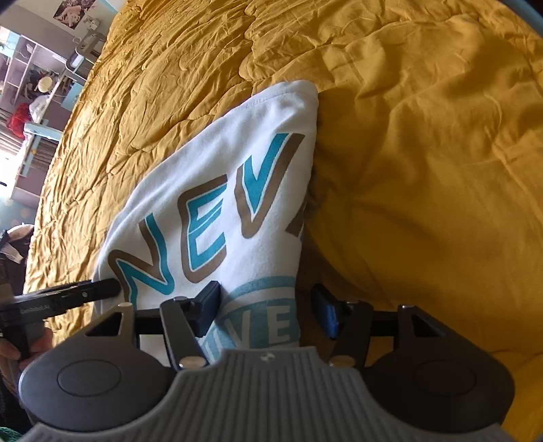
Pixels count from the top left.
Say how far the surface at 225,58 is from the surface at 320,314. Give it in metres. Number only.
0.380
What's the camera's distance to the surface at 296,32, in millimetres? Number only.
262
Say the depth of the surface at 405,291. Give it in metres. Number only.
0.128
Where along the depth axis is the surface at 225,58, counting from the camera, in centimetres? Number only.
32.4
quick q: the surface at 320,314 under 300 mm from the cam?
yep
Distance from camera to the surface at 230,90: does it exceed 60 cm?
nope
